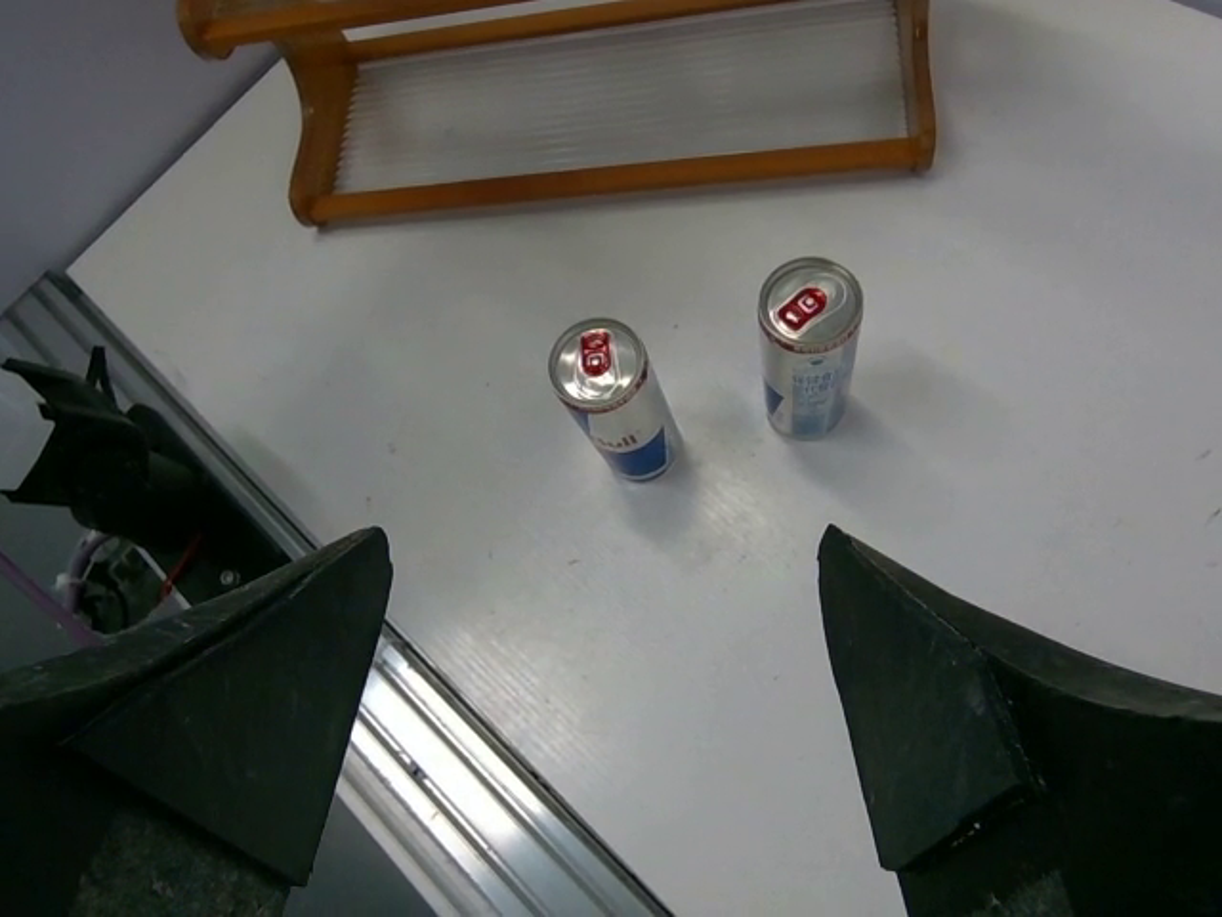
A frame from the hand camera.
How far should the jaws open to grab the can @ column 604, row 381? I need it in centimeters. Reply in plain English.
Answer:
I'd put it at 4.7 centimeters.
